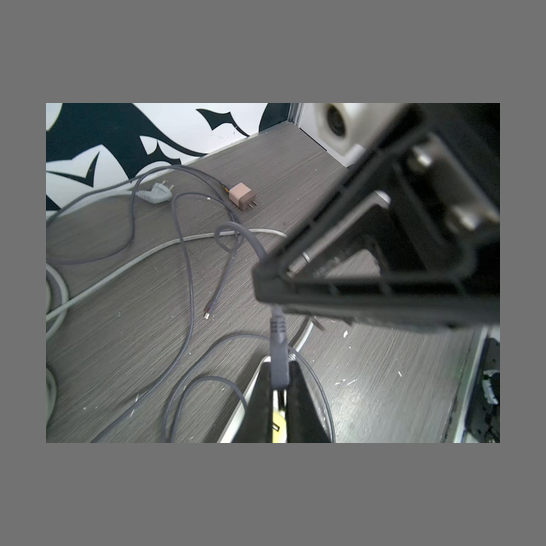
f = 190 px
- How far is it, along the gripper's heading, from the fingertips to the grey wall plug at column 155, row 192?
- That'd be 331 mm.
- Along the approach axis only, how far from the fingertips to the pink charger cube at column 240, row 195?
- 373 mm in the pointing direction.
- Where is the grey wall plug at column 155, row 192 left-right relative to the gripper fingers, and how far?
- Looks like 238 mm to the left.
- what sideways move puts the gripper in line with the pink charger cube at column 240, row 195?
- Something like 78 mm to the left.
